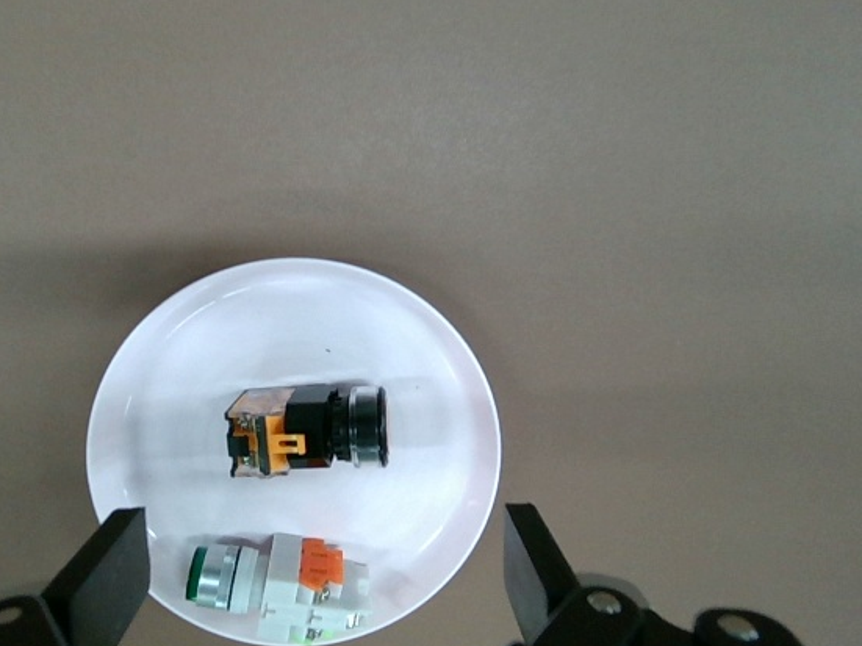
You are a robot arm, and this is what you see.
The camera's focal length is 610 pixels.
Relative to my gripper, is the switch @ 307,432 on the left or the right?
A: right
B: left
B: left
